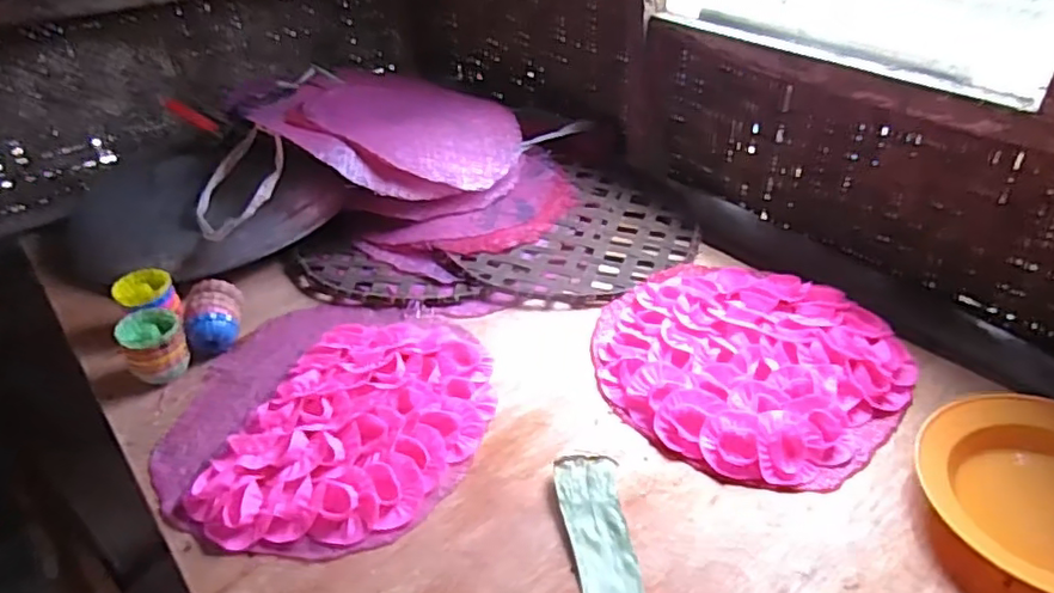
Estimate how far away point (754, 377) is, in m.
0.757
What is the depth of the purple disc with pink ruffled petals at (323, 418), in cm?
73.2
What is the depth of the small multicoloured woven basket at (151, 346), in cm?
78.1
